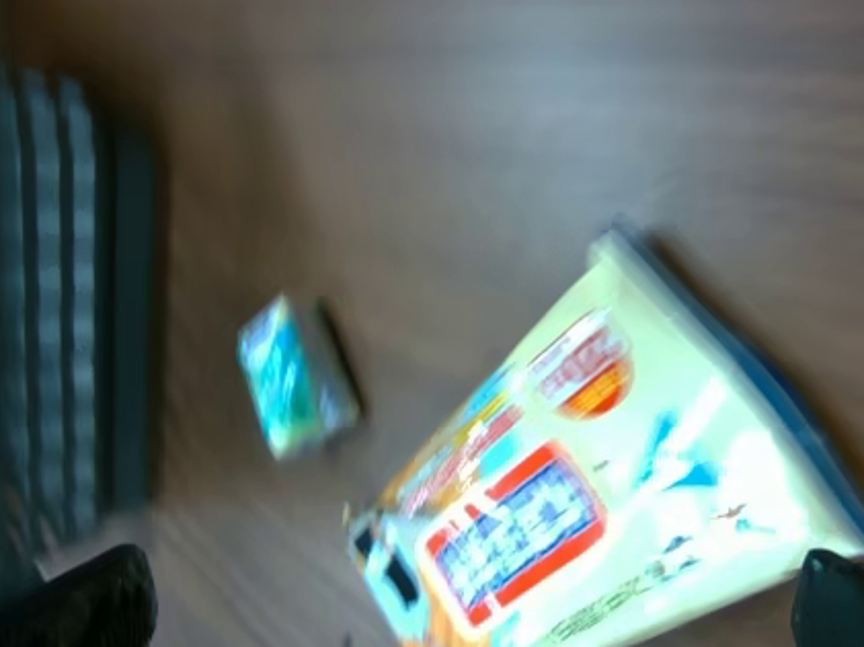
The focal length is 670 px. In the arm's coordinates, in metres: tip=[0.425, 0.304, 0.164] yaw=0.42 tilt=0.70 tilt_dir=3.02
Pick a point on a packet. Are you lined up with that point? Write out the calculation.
Packet: at (624, 491)
Where the gripper would land if it went straight down: (752, 408)
Error right in the picture ≈ -0.042 m
Error up in the picture ≈ -0.036 m
Picture right, in the arm's axes = (cos(yaw), sin(yaw)) = (cos(0.42), sin(0.42)) = (0.913, 0.408)
Picture up, in the arm's axes = (-sin(yaw), cos(yaw)) = (-0.408, 0.913)
Move = error right × picture right + error up × picture up = -0.042 × (0.913, 0.408) + (-0.036) × (-0.408, 0.913) = (-0.024, -0.050) m
New position = tip + move = (0.425, 0.304) + (-0.024, -0.050) = (0.401, 0.254) m
Distance to move = √((-0.024)² + (-0.050)²) = 0.055 m
Lined up (within 0.02 m)? 0.055 ≥ 0.02, so no
